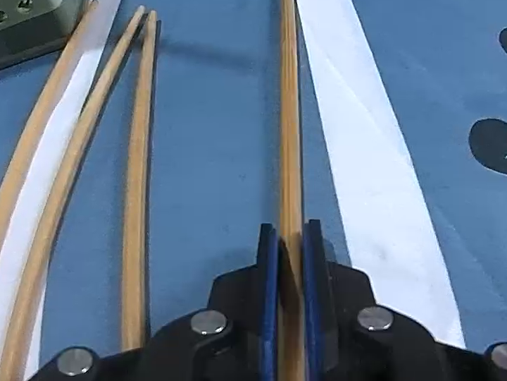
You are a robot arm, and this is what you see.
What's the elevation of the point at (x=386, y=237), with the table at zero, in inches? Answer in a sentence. Relative to the table, the height of the point at (x=386, y=237) is 0.0 inches.
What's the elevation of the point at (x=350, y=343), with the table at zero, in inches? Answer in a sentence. Measured up from the table, the point at (x=350, y=343) is at 1.6 inches.
